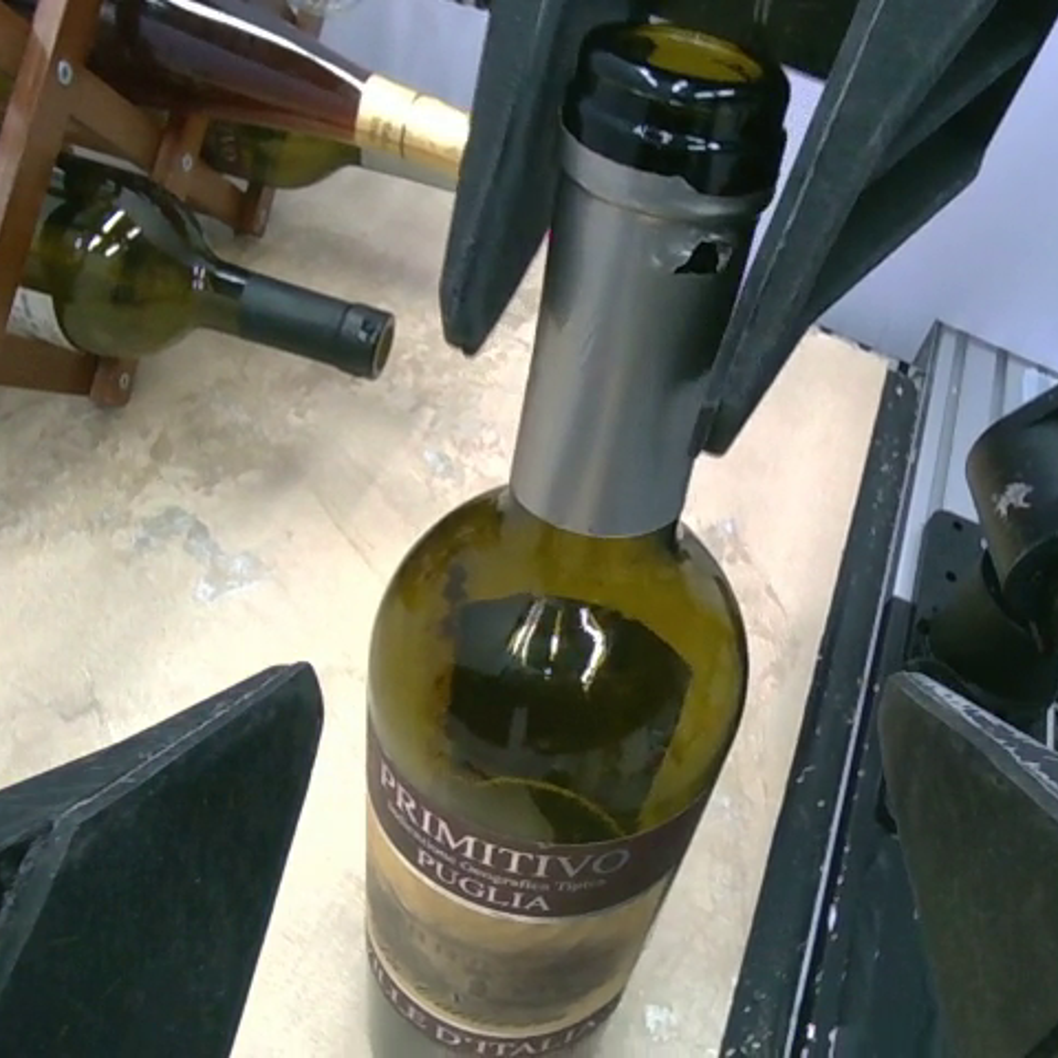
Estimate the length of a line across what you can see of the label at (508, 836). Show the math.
Actual size ~ 5.9 cm
Edges: (376, 811), (673, 868)
Apparent size = sqrt((673 - 376)**2 + (868 - 811)**2) = 302 px
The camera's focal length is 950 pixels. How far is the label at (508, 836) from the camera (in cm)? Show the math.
Depth = focal length * actual size / apparent size = 950 * 5.9 / 302 = 18.6 cm
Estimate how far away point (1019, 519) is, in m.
0.35
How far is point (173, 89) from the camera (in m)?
0.39
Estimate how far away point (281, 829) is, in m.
0.13
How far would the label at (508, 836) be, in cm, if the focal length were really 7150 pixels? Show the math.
Depth = focal length * actual size / apparent size = 7150 * 5.9 / 302 = 139.7 cm
